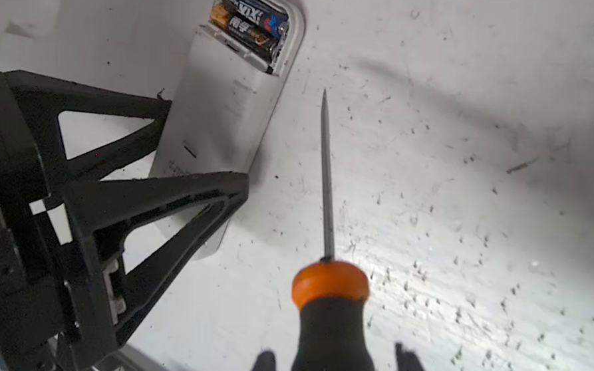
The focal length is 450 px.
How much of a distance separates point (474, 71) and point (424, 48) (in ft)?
0.070

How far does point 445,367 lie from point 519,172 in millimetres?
75

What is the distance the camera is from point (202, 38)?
22.0 cm

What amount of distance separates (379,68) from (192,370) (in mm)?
187

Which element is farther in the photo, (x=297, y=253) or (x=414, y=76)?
(x=297, y=253)

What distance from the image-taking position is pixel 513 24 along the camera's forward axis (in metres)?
0.142

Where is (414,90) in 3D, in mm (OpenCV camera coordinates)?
(46, -35, 168)

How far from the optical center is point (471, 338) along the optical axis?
0.166 m

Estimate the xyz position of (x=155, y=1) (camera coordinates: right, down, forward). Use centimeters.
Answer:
(-8.4, -10.4, 26.5)

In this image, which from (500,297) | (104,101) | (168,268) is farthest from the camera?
(104,101)

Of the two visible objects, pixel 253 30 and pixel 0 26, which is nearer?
pixel 0 26

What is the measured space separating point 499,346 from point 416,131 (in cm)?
7.7

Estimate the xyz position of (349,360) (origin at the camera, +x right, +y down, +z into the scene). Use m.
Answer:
(0.011, 0.030, 0.089)

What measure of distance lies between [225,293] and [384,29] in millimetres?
150

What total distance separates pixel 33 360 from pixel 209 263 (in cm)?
9.3

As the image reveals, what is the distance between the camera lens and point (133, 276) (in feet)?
0.639

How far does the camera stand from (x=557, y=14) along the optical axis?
13.4cm

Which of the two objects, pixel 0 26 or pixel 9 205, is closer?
pixel 0 26

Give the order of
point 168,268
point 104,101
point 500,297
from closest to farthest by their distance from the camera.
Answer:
point 500,297 < point 168,268 < point 104,101

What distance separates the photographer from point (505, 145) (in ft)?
0.491

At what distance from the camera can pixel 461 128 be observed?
15.8 centimetres

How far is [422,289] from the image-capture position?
17.6 centimetres

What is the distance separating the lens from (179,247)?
0.655ft
